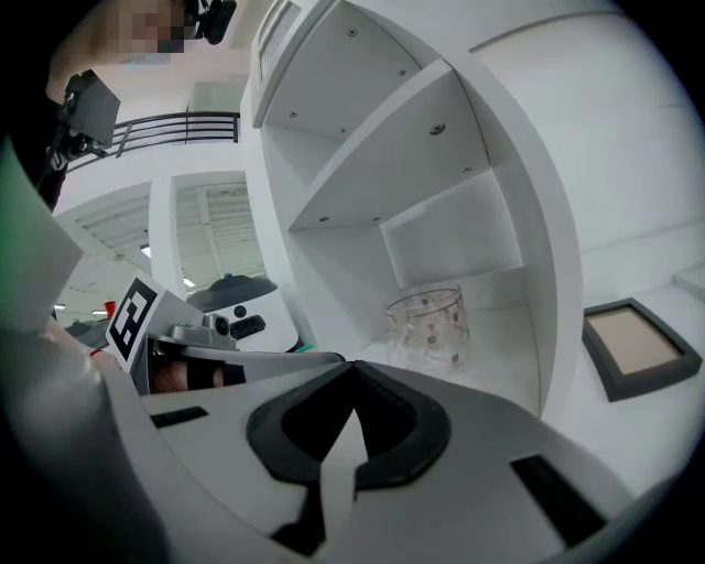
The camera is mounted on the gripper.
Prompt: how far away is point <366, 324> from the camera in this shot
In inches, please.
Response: The depth is 12.1 in.

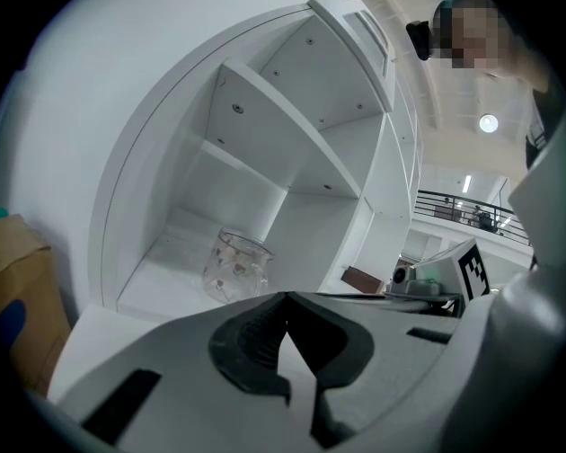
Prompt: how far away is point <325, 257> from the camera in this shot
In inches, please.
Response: The depth is 9.0 in.

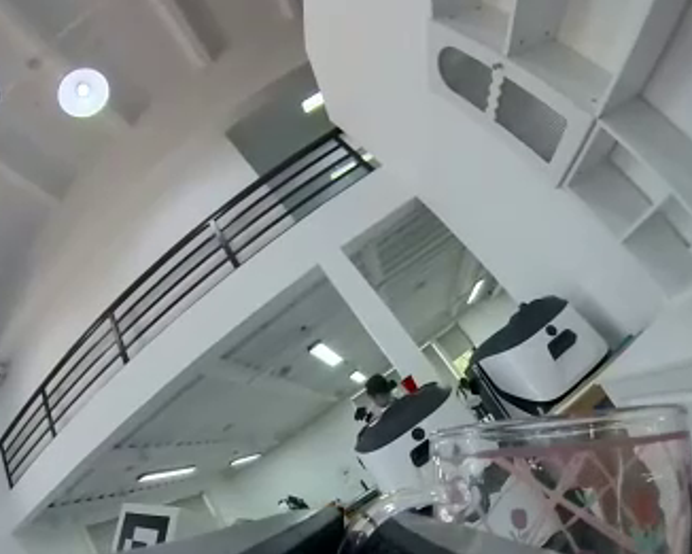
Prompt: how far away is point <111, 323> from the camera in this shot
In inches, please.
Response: The depth is 120.1 in.

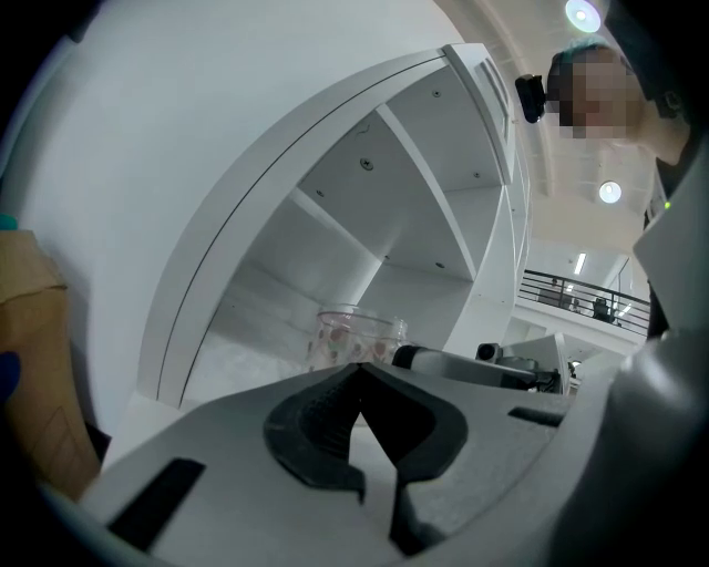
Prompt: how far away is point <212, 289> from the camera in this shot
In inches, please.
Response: The depth is 2.7 in.

